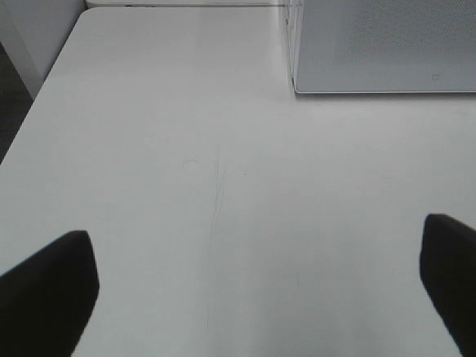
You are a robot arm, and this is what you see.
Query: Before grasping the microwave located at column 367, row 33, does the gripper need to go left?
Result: no
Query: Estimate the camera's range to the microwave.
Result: Roughly 461 millimetres.
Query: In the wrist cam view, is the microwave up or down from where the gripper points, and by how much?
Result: It's 35 millimetres up.
